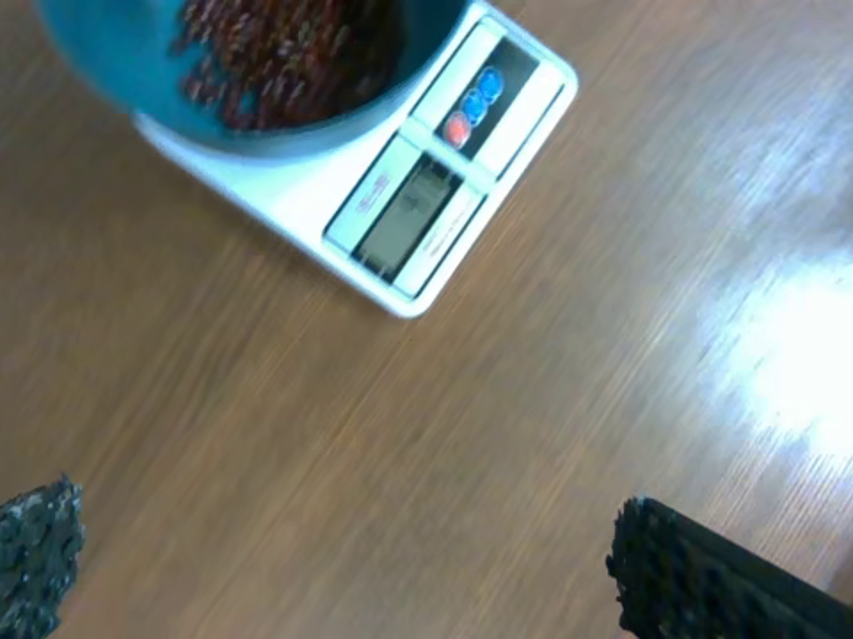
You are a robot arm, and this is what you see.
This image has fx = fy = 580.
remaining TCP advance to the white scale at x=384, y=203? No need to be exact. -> 0.21 metres
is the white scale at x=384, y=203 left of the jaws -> no
